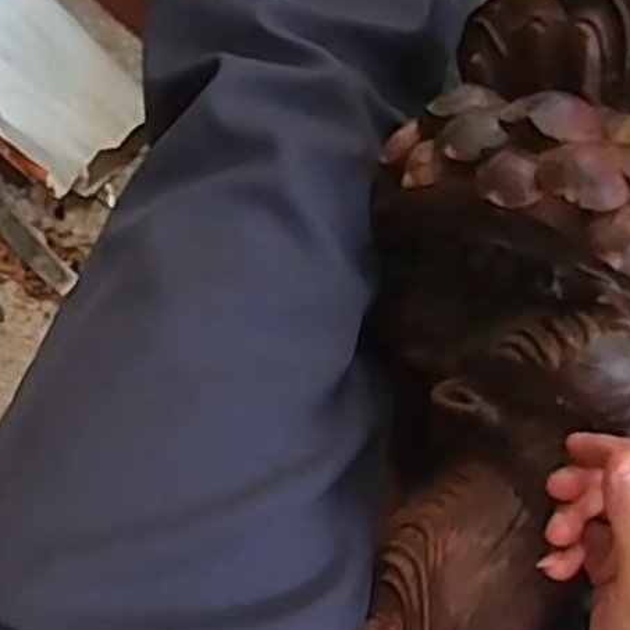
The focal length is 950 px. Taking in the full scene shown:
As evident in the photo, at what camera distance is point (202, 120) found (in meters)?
0.47

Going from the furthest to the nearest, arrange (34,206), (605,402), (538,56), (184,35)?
1. (34,206)
2. (184,35)
3. (538,56)
4. (605,402)

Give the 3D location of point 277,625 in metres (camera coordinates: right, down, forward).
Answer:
(-0.016, 0.132, 0.392)

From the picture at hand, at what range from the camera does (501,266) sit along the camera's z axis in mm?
444

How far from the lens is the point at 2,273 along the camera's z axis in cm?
60.2

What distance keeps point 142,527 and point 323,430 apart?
0.343 feet

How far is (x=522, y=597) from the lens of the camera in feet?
1.40

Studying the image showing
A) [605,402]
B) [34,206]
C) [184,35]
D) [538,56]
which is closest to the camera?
[605,402]

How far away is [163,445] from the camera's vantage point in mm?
395

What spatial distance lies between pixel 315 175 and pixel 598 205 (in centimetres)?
13.6

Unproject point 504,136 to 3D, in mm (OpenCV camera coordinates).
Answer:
(79, -73, 409)

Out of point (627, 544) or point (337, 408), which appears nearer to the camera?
point (627, 544)

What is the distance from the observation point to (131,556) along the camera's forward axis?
1.226ft

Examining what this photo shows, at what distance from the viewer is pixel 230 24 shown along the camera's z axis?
498 millimetres

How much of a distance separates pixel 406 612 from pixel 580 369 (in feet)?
0.50

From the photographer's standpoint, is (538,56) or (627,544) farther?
(538,56)

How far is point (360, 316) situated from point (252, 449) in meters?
0.09

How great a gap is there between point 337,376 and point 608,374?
0.13m

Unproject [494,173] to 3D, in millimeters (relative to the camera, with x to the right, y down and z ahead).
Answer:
(75, -58, 404)

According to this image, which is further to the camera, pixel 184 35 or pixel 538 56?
pixel 184 35

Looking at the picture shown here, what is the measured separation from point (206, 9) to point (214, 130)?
0.08 meters

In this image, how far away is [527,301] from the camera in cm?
43.3

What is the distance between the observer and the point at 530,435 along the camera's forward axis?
1.443ft
